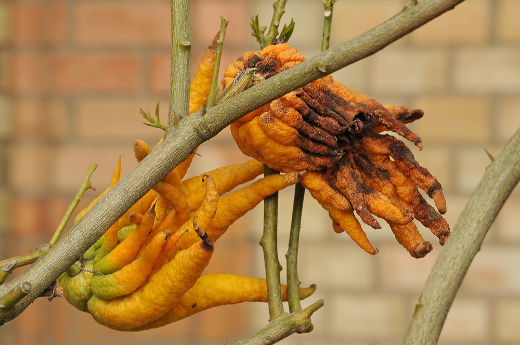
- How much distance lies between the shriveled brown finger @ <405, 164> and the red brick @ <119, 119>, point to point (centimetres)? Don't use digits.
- Seventy-five centimetres
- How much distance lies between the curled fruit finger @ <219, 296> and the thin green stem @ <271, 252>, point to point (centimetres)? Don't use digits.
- Five centimetres
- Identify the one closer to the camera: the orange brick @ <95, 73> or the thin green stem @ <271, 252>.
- The thin green stem
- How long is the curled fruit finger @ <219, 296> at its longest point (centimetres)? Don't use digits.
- Fourteen centimetres
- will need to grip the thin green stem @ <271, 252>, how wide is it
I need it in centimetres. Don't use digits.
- One centimetre
